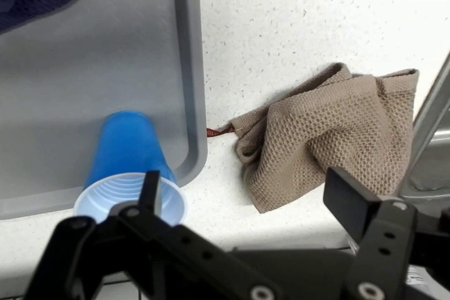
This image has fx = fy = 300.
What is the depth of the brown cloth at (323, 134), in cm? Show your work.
Real span ≈ 21.7 cm
Endpoints: (234, 146), (413, 122)
Apparent span = √((413 - 234)² + (146 - 122)²) = 181 px
Distance from the camera = focal length × real span / apparent span = 300 × 21.7 / 181 = 36.0 cm
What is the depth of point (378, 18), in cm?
31.2
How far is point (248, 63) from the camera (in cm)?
31.9
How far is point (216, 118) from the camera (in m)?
0.35
